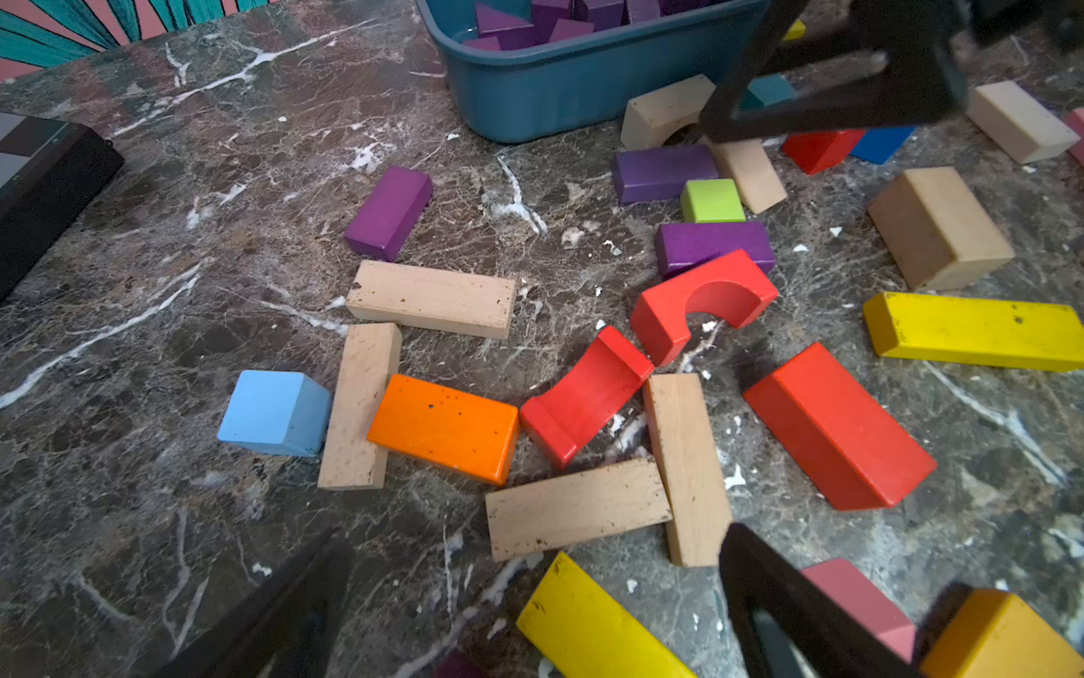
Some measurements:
est. distance the orange block at (446, 425) to the light blue cube at (272, 411):
75mm
max dimension of the orange block at (446, 425):
61mm
